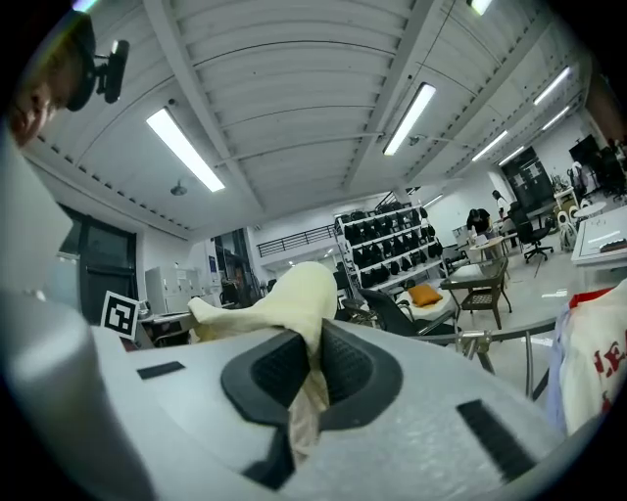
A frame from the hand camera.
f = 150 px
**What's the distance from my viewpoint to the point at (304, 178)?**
around 268 centimeters

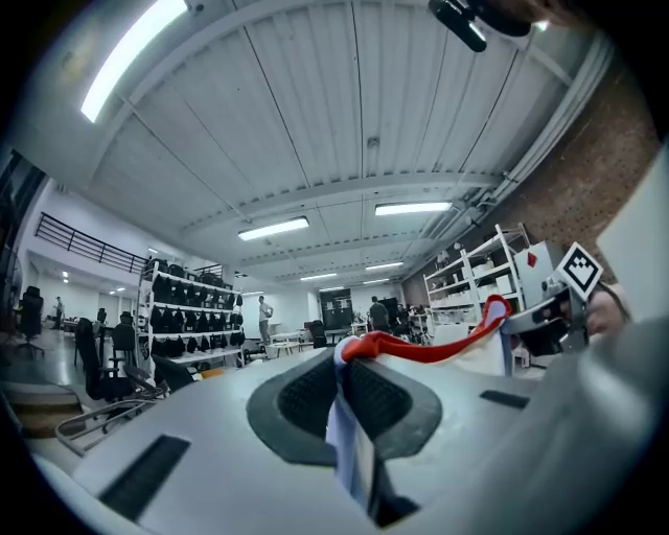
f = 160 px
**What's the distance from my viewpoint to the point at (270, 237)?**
around 328 centimeters

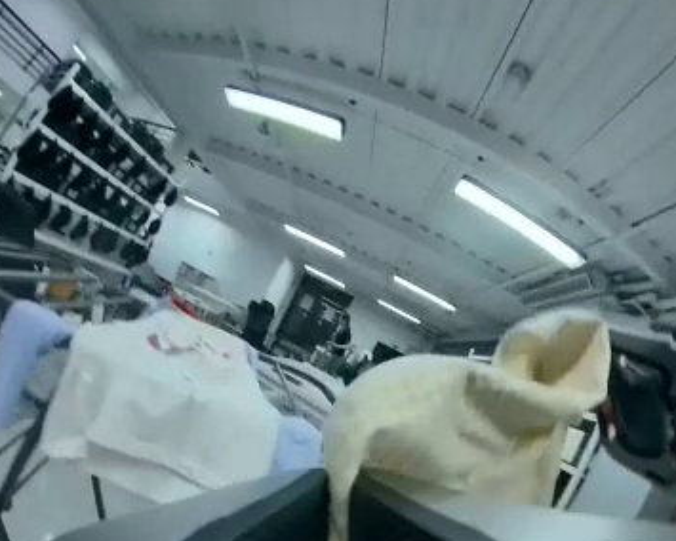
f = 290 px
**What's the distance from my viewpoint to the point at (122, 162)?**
around 261 centimeters

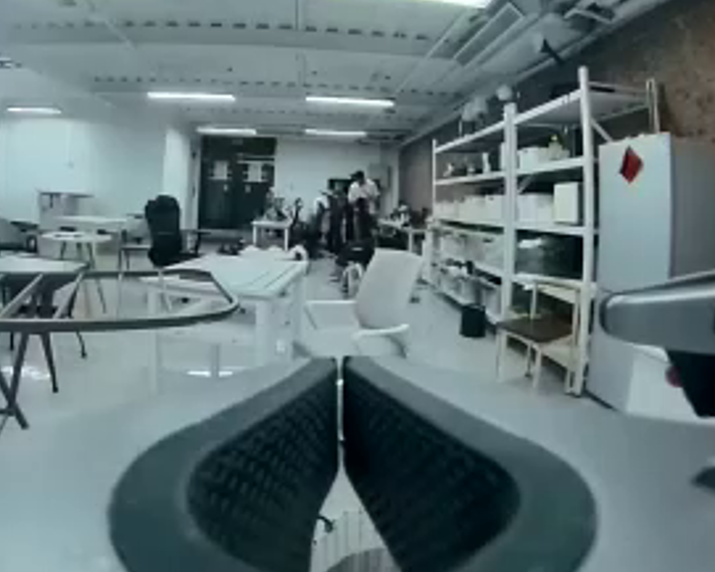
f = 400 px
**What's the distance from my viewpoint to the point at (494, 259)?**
around 358 centimeters

